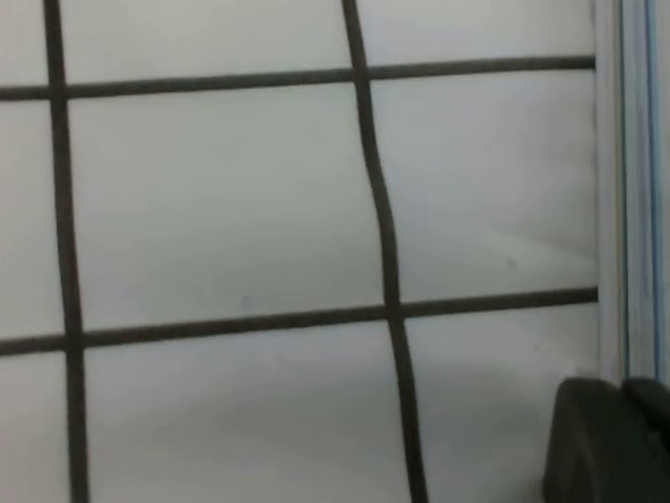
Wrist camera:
Q: Estimate the camera's range to the spot at (255, 253).
(1) 15 cm (2) 33 cm
A: 1
Q: Work out how far the spot at (188, 121) is from the camera's viewpoint.
(1) 26 cm (2) 15 cm
A: 2
Q: What distance is the spot at (435, 212) from the camera at?
(1) 9 cm (2) 29 cm (3) 53 cm (4) 16 cm
A: 4
